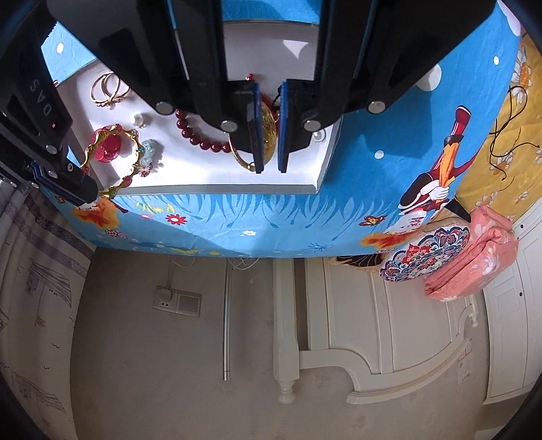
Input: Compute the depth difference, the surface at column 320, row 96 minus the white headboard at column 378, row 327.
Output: -64.7 centimeters
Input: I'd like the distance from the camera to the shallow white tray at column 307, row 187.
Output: 23.2 centimeters
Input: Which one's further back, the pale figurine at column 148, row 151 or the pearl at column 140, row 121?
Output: the pale figurine
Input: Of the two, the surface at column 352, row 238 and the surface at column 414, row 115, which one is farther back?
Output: the surface at column 352, row 238
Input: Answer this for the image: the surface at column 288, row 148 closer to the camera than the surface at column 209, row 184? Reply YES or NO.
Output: YES
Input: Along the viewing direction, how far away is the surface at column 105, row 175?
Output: 21.7 centimeters
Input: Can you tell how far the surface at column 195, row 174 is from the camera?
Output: 22.9 centimeters
